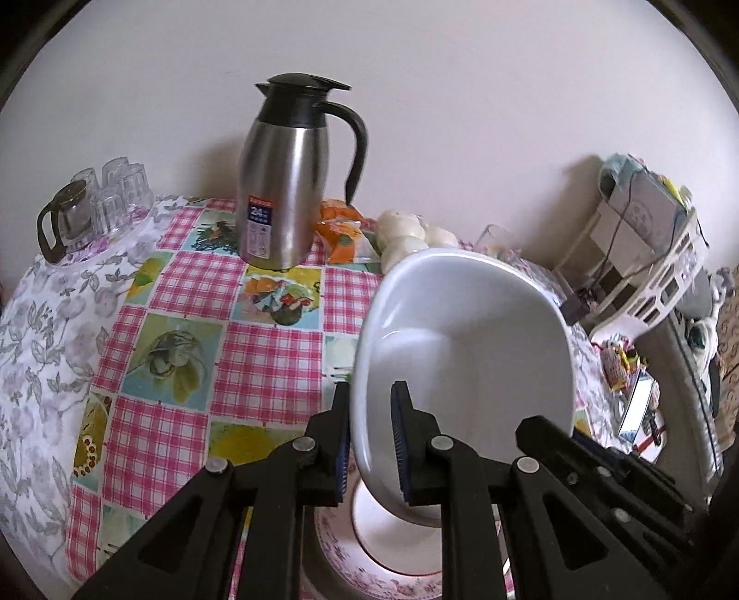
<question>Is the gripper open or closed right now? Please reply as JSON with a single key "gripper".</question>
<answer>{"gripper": "open"}</answer>
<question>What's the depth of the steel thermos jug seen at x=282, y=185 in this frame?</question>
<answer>About 0.314 meters.</answer>
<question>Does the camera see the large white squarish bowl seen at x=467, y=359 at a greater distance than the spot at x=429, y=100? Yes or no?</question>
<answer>No.</answer>
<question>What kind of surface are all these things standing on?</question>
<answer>They are on a table covered with a patterned cloth of pink checks, fruit pictures and grey-and-white florals.</answer>
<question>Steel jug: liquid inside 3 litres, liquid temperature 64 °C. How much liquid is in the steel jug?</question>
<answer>The steel jug has 3 litres of liquid in it.</answer>
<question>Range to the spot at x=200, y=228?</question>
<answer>About 0.417 meters.</answer>
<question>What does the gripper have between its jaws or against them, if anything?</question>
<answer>The rim of a white bowl</answer>
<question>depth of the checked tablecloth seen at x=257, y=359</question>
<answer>About 0.316 meters.</answer>
